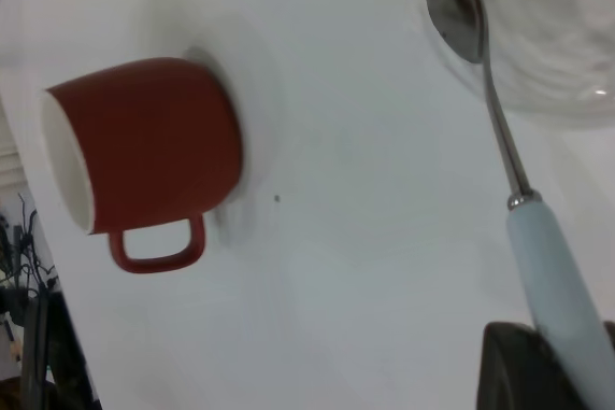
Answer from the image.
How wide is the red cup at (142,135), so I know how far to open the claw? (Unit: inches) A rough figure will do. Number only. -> 4
